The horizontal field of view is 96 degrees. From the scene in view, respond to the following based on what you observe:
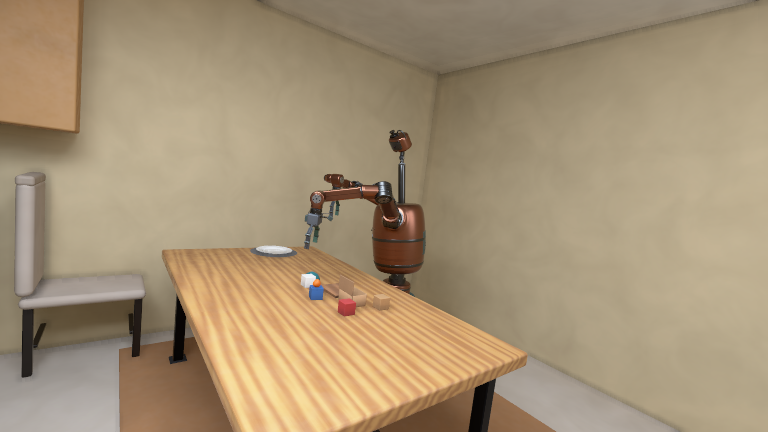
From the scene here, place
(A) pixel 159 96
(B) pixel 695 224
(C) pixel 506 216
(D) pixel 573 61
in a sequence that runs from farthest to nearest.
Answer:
1. (C) pixel 506 216
2. (D) pixel 573 61
3. (A) pixel 159 96
4. (B) pixel 695 224

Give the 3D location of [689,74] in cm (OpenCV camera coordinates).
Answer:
(201.2, -93.2, 228.3)

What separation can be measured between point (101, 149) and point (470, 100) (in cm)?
323.9

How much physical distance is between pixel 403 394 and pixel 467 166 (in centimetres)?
298.8

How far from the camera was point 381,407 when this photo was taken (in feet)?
3.16

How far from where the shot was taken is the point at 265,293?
172.6cm

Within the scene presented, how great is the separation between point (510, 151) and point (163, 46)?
2960mm

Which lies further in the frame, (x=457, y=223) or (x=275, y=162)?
(x=457, y=223)

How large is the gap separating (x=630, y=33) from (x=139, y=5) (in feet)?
11.44

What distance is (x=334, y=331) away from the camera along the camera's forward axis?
55.02 inches

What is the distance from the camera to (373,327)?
148.0 centimetres

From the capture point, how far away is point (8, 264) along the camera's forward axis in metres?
2.17

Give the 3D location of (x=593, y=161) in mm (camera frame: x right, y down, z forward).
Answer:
(1647, -428, 2724)

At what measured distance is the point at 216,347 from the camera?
3.842ft

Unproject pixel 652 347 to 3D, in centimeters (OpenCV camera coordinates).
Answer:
(185.1, 90.7, 238.9)

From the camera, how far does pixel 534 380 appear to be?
105.43 inches

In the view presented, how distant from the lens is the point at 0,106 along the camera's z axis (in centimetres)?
181.3

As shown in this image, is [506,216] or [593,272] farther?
[506,216]

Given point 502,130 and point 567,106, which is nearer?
point 567,106

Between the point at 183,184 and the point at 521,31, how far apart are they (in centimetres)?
292.6

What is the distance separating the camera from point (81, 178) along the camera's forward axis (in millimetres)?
2313

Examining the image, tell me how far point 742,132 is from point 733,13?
0.74m

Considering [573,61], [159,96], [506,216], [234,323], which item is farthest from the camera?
[506,216]
